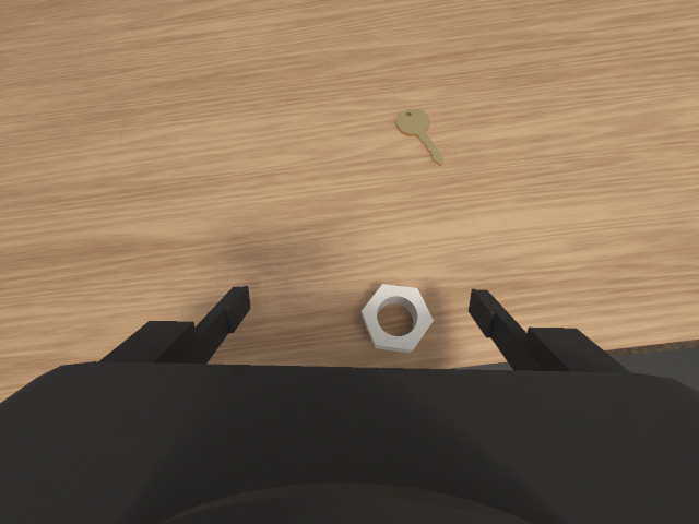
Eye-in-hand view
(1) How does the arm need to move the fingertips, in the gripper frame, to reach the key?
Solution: 4.2 centimetres to the right / 7.7 centimetres up / 11.6 centimetres forward
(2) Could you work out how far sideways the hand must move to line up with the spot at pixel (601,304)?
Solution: 13.5 centimetres to the right
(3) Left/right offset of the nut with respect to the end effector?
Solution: 2.4 centimetres to the right
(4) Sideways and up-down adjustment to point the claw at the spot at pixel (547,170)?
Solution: 12.5 centimetres to the right / 5.0 centimetres up
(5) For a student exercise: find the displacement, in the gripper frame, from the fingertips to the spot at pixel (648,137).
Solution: 19.7 centimetres to the right / 7.2 centimetres up / 10.7 centimetres forward
